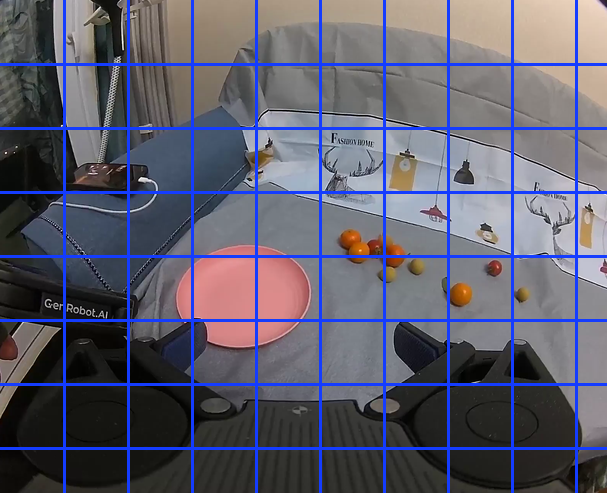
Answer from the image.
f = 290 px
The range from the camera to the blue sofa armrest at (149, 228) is 42 cm.
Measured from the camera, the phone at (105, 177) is 38 cm away.
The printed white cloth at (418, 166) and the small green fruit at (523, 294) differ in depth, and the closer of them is the small green fruit.
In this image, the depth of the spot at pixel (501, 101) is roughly 57 cm.
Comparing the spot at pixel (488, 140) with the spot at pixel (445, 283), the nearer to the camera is the spot at pixel (445, 283).
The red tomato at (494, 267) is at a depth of 48 cm.
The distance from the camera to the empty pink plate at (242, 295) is 43 cm.
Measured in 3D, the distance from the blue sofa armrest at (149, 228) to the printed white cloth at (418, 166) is 65 cm.
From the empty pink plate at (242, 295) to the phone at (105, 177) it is 30 cm.
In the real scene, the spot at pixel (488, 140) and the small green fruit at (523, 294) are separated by 43 cm, point to point.
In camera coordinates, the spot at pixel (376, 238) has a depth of 57 cm.
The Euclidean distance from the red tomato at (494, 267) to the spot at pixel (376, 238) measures 26 cm.
